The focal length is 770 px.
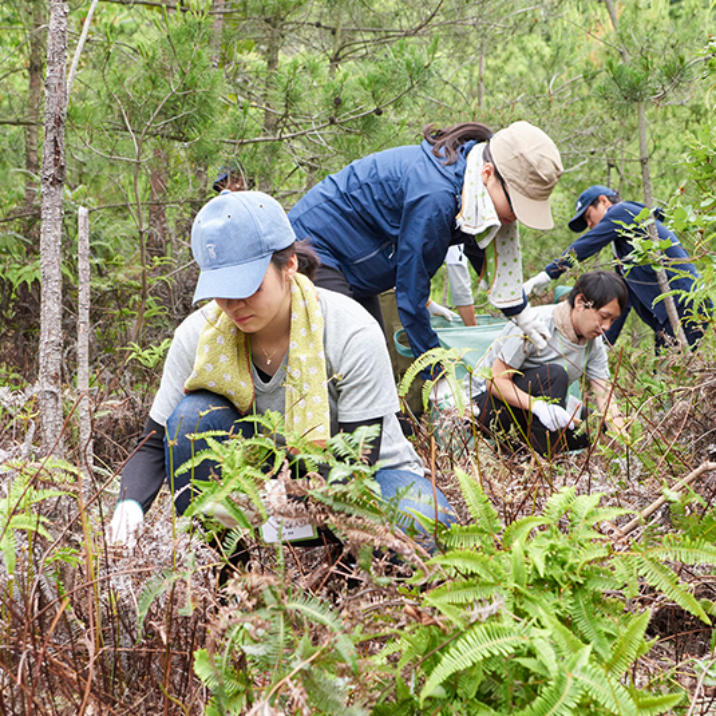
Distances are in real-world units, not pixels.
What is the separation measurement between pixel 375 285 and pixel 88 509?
1.67 meters

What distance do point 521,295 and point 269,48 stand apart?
352 centimetres

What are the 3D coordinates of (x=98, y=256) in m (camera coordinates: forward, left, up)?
(4.86, 1.63, 0.64)

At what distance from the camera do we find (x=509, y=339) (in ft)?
12.1

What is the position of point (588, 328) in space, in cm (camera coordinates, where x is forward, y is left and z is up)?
(364, -110, 14)

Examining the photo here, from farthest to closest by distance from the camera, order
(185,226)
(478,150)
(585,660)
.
1. (185,226)
2. (478,150)
3. (585,660)

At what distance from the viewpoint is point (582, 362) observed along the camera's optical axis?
380 centimetres

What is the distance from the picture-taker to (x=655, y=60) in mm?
5619

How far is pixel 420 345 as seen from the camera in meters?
3.17

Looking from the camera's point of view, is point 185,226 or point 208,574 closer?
point 208,574

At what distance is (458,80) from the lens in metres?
8.68

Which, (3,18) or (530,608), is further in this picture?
(3,18)

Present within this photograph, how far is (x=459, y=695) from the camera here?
3.67ft

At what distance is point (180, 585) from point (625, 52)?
484cm

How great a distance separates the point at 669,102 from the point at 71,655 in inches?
231

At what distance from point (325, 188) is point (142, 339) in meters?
1.86

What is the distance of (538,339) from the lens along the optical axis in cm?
348

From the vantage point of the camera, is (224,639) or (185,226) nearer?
(224,639)

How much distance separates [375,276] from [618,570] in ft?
7.05

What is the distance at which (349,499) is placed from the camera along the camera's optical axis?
1216 mm

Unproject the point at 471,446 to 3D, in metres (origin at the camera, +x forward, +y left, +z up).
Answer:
(2.96, -0.44, -0.34)

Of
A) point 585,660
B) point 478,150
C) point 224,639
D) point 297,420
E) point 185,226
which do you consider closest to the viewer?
point 585,660

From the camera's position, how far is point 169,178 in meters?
4.86
